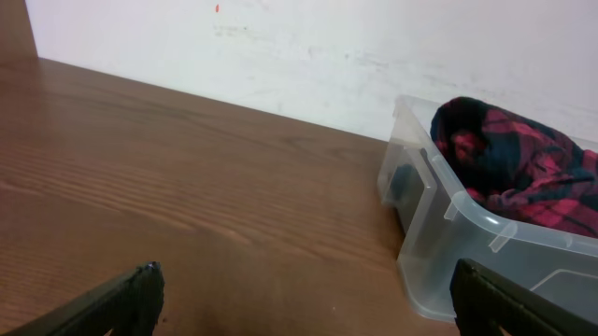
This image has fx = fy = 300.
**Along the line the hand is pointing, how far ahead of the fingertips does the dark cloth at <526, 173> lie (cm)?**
14 cm.

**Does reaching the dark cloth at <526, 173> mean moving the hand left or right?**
Right.

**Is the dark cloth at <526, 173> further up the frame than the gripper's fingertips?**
Yes.

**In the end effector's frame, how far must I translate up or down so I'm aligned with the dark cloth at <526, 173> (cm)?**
Down 3 cm.

